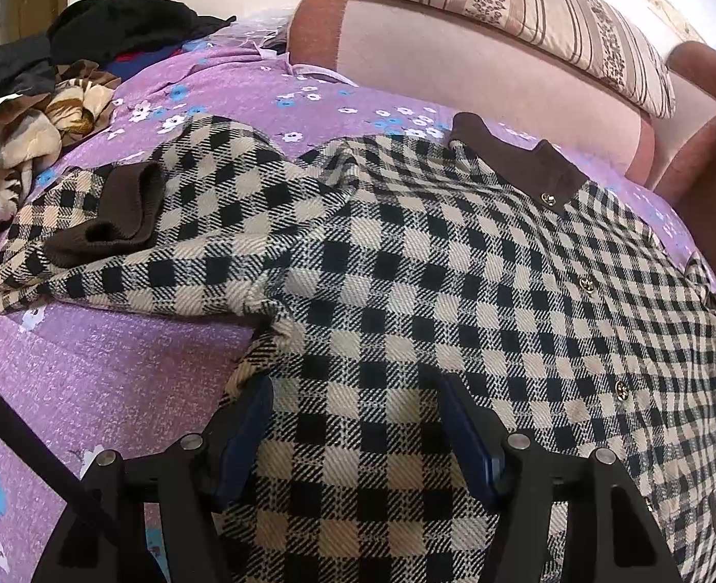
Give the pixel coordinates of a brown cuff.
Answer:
[113,215]

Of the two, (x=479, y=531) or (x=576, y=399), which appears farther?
(x=576, y=399)

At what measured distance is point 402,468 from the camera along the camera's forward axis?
0.111 meters

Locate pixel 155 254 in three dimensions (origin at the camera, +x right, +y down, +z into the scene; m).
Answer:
(-0.091, -0.017, 0.121)

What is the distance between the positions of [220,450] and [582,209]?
35.9cm

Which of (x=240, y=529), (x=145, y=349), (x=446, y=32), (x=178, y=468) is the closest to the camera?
(x=178, y=468)

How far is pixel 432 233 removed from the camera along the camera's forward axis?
0.159m

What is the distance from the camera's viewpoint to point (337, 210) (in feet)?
0.489

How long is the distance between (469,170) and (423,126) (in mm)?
117

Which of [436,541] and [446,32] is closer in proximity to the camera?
[436,541]

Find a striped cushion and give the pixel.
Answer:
(513, 10)

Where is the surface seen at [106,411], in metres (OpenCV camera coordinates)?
(-0.114, 0.054, 0.101)

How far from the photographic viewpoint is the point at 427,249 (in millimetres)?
156

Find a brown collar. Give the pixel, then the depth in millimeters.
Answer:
(518, 154), 291 millimeters

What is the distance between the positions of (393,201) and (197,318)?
0.117 m

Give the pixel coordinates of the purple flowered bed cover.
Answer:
(77, 364)

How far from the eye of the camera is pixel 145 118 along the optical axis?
10.71 inches

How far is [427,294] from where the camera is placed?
16.2 centimetres

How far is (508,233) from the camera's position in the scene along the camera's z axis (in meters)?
0.182

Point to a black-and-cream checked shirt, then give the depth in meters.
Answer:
[436, 282], 0.161 meters

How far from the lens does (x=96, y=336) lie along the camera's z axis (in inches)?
4.78
